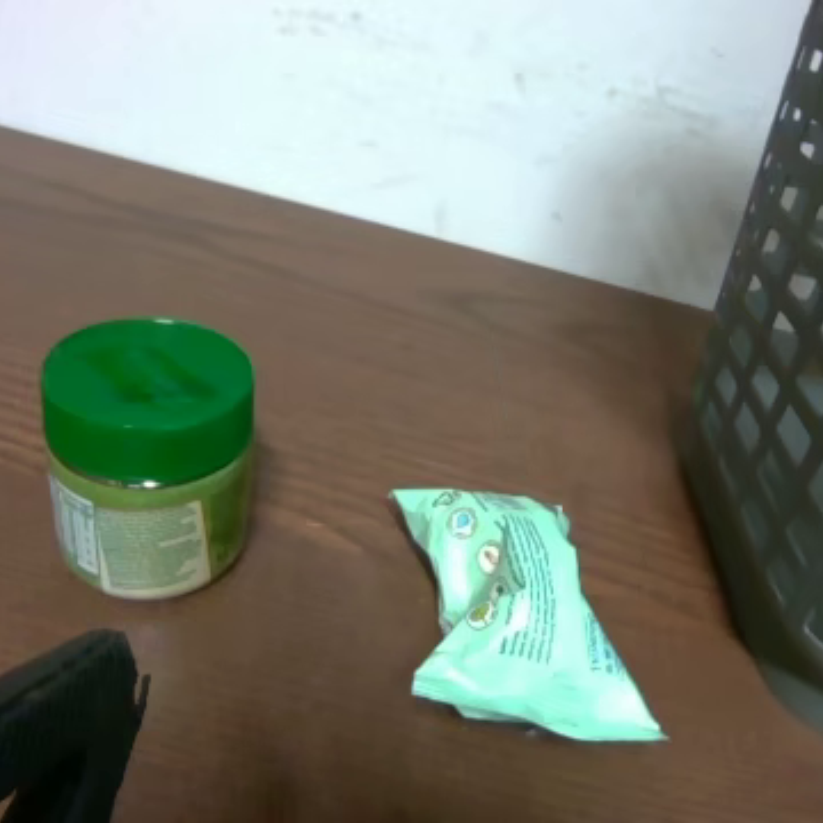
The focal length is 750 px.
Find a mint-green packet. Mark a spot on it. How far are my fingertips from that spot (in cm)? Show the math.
Where the fingertips would meet: pixel (488, 675), depth ≈ 9.5 cm
Mint-green packet: pixel (522, 664), depth ≈ 24.0 cm
Ahead = object depth − fingertip depth = 24.0 − 9.5 = 14.5 cm
Right of the fingertips ≈ 1.0 cm
Down from the fingertips ≈ 4.8 cm
Distance = √(ahead² + right² + down²) = √(14.5² + 1.0² + 4.8²) = 15.3 cm
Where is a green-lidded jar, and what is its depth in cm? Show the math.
Location: (147, 378)
Opposite edges: (147, 318), (147, 597)
Span in the image = 597 − 318 = 279 px
Physical span ≈ 9.9 cm
Depth = focal length × physical span / span in the image = 750 × 9.9 / 279 = 26.6 cm
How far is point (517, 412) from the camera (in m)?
0.431
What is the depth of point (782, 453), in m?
0.292
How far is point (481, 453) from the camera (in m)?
0.390
